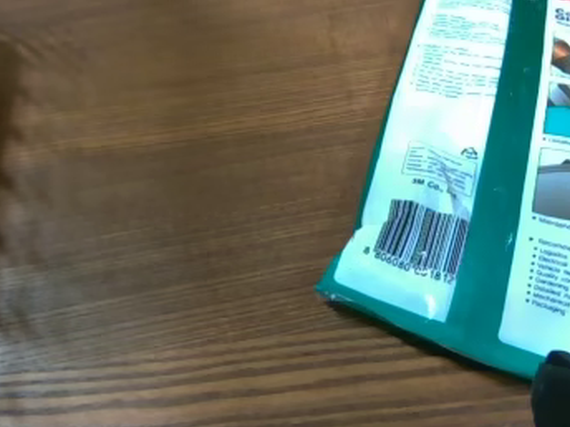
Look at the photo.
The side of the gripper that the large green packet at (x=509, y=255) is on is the right.
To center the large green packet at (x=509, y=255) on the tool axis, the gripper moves 10.5 centimetres to the right and 5.1 centimetres down.
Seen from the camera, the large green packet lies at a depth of 22.7 centimetres.
